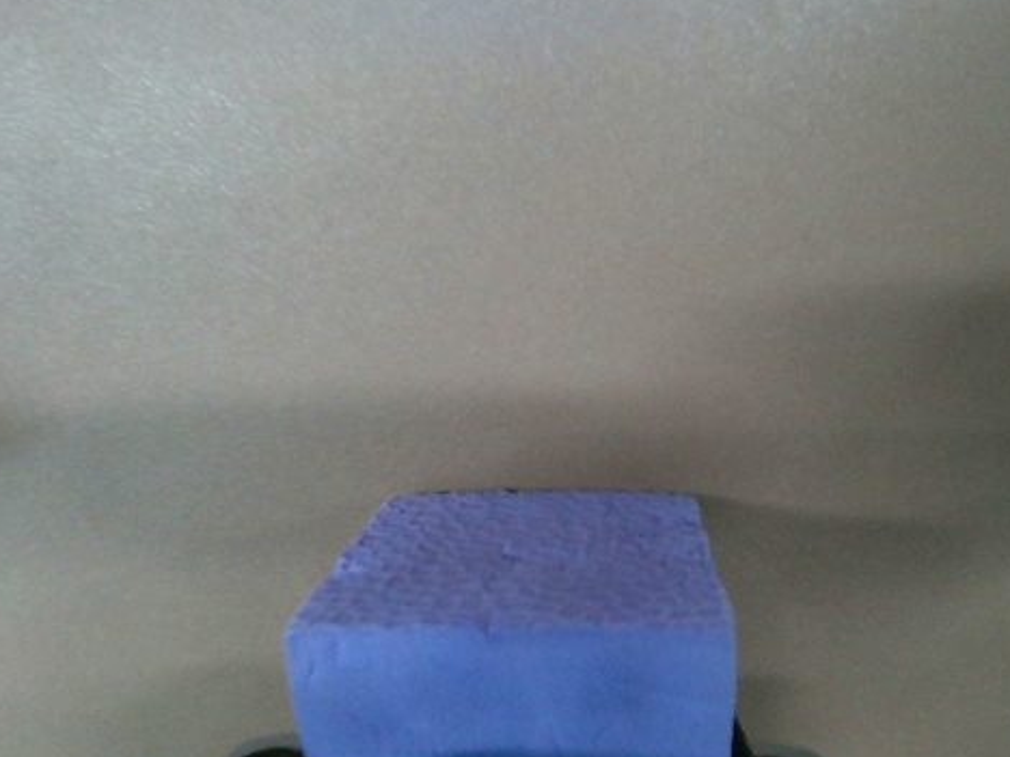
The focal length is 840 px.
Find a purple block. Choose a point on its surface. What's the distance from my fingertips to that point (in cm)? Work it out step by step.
Where the fingertips would meet: at (541, 724), depth ~ 16.4 cm
Purple block: at (512, 658), depth ~ 11.2 cm
Forward = object depth - fingertip depth = 11.2 - 16.4 = -5.2 cm
Right of the fingertips ~ -0.1 cm
Down from the fingertips ~ -2.9 cm
Straight-line distance = sqrt(forward**2 + right**2 + down**2) = sqrt((-5.2)**2 + (-0.1)**2 + (-2.9)**2) = 6.0 cm
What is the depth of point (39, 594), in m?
0.17
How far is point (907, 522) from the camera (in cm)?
15.9
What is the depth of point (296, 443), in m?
0.16
